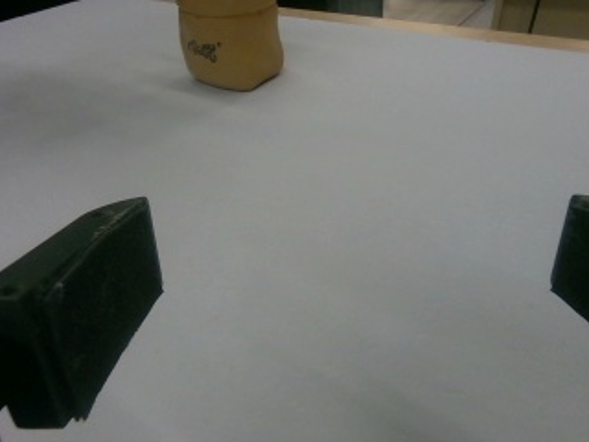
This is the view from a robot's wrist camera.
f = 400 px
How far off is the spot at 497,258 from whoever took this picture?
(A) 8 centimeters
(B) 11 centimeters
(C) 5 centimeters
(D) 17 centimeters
(D)
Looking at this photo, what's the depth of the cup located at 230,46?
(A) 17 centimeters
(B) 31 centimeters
(B)
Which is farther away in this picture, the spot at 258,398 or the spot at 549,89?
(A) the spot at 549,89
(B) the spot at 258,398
(A)
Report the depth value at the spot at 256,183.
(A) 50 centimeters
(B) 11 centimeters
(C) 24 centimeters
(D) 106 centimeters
(C)
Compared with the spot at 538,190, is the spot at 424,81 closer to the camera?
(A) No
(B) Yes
(A)
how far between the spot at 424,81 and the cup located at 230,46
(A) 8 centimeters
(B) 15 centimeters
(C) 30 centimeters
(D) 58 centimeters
(B)
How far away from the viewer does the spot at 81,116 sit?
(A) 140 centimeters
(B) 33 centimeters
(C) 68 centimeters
(B)
